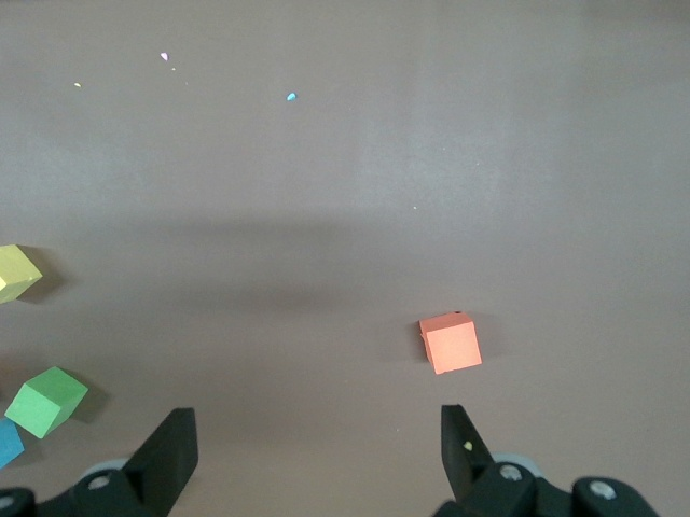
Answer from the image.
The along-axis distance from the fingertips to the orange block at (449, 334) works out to 0.365 meters.
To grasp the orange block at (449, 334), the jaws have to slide right.
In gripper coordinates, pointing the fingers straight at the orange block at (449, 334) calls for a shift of 0.145 meters right and 0.079 meters down.
